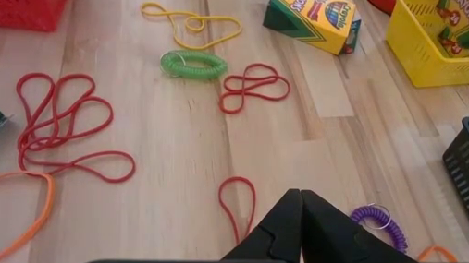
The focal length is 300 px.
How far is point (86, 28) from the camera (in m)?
0.293
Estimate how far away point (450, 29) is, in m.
0.359
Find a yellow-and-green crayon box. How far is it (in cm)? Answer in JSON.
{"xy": [310, 14], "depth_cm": 34.0}
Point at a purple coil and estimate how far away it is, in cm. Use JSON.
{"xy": [364, 212], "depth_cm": 25.3}
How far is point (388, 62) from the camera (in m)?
0.374
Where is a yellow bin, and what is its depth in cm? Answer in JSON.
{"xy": [433, 70], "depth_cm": 32.9}
